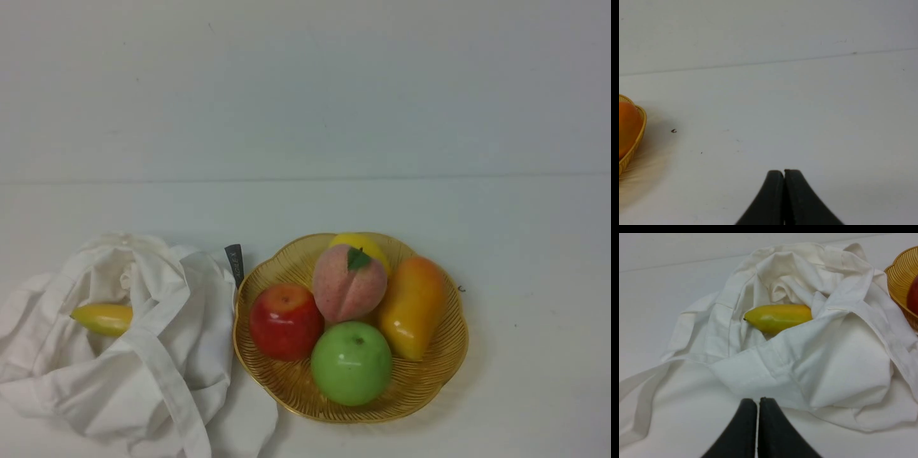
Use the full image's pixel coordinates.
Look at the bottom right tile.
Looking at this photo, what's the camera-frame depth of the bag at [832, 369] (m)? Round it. It's roughly 0.25 m from the lens.
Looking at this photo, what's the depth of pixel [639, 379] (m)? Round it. It's roughly 0.27 m from the lens.
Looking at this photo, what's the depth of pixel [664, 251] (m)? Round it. It's roughly 0.53 m from the lens.
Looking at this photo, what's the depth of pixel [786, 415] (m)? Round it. It's roughly 0.28 m from the lens.
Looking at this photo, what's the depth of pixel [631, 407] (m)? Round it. It's roughly 0.29 m from the lens.
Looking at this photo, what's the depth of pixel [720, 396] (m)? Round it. It's roughly 0.30 m from the lens.
